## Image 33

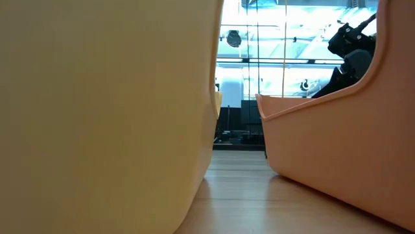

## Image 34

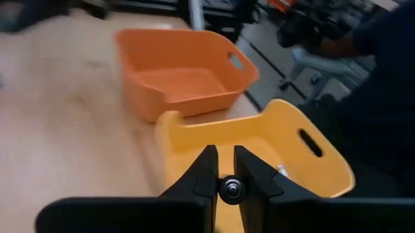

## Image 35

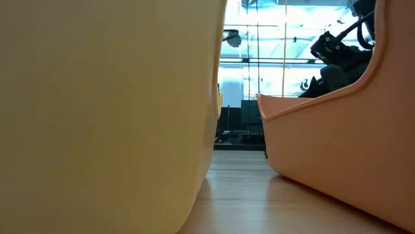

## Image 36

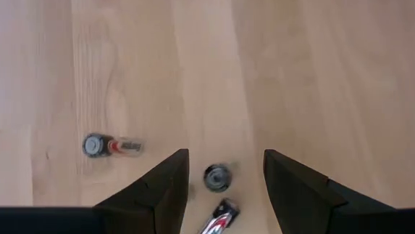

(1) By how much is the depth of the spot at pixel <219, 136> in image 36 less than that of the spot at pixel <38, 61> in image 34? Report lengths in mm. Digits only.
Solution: 165
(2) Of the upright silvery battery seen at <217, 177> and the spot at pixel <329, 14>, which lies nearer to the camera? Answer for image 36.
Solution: upright silvery battery seen at <217, 177>
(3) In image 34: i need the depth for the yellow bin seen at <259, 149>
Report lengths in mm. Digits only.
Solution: 333
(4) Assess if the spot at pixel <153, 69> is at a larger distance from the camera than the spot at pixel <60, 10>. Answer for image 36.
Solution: No
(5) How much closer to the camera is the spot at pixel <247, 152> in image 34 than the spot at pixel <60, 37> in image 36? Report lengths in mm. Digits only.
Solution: 121
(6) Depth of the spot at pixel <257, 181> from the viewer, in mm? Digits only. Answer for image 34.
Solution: 67
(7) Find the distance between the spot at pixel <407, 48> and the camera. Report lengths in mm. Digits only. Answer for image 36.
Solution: 149
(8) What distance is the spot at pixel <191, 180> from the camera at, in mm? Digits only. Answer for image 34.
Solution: 67
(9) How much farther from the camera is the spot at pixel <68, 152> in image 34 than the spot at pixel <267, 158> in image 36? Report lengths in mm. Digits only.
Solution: 147
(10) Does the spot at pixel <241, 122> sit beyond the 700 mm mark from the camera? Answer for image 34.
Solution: No
